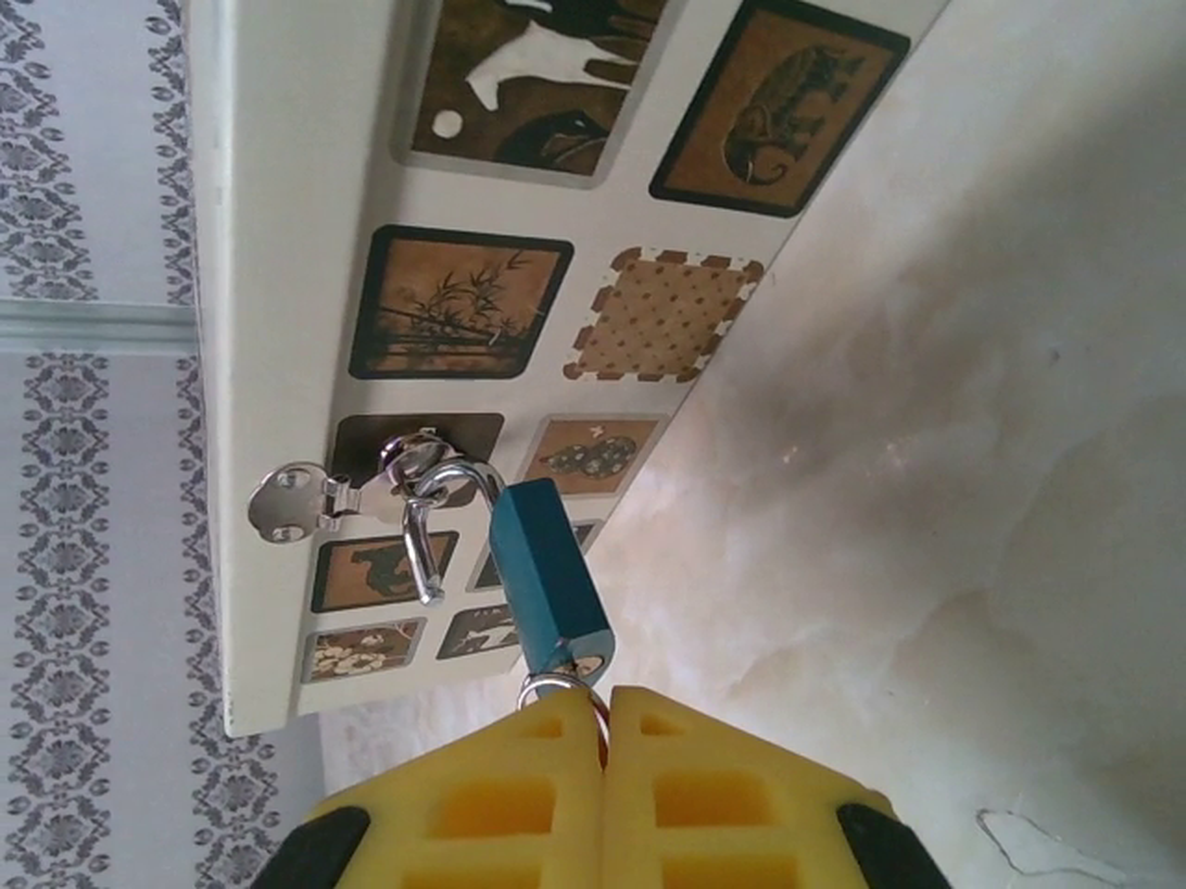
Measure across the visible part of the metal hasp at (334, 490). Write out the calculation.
True size ≈ 3.5 cm
Edge pixels: (249, 515), (454, 456)
Apparent size = sqrt((454 - 249)^2 + (515 - 456)^2) = 213 px
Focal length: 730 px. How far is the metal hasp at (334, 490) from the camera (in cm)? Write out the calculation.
Depth = focal length * true size / apparent size = 730 * 3.5 / 213 = 12.0 cm
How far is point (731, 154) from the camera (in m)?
0.102
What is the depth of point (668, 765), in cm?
7.1
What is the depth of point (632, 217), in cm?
10.5
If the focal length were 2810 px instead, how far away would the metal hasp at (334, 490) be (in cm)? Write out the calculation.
Depth = focal length * true size / apparent size = 2810 * 3.5 / 213 = 46.2 cm
